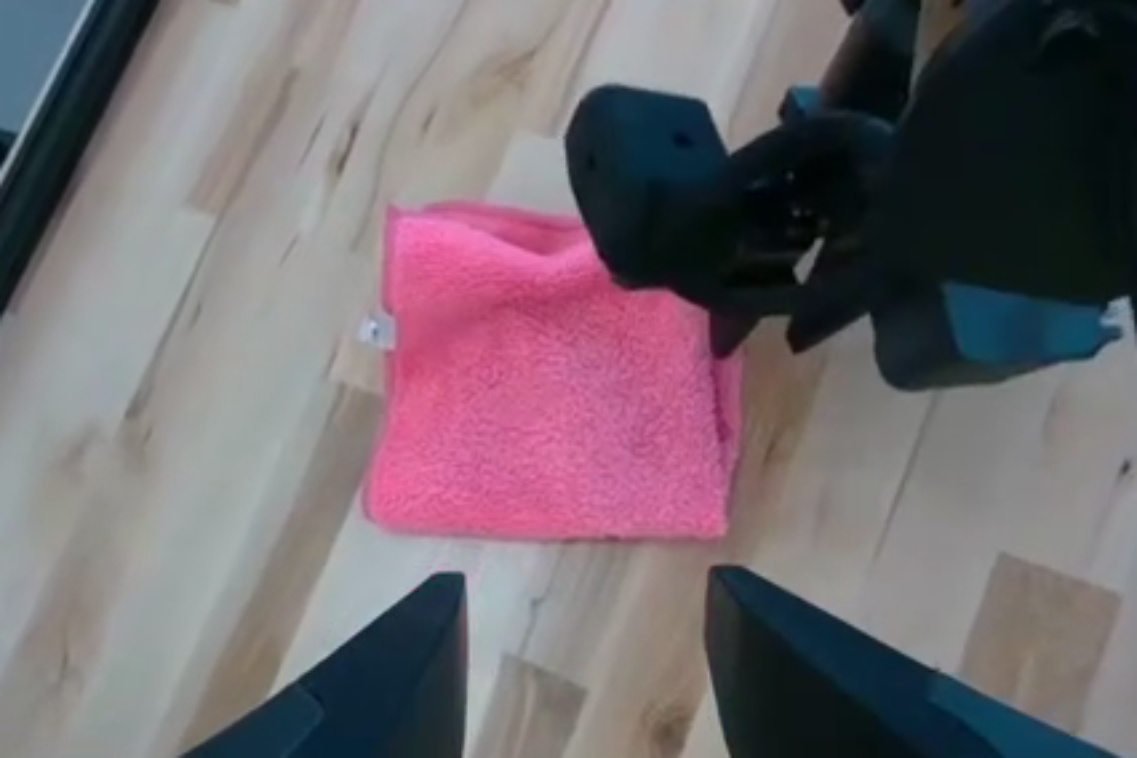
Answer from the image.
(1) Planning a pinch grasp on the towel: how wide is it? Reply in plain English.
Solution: The span of the towel from edge to edge is 15.6 cm.
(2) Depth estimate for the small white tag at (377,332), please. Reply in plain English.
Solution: The small white tag at (377,332) has a depth from the camera of 41.4 cm.
